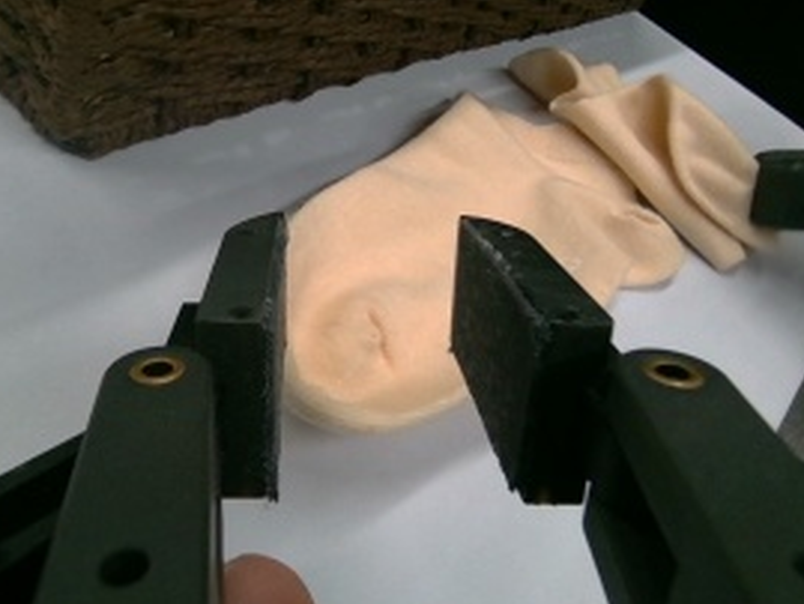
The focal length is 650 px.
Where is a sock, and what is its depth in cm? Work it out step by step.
Location: (688, 162)
Edge pixels: (624, 168), (692, 96)
Span in pixels = sqrt((692 - 624)^2 + (168 - 96)^2) = 99 px
True span: about 3.5 cm
Distance = focal length * true span / span in pixels = 650 * 3.5 / 99 = 23.0 cm
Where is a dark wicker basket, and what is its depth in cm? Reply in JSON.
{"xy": [150, 16], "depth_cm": 15.3}
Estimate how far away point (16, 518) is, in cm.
6.6
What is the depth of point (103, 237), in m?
0.157
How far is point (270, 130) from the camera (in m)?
0.205
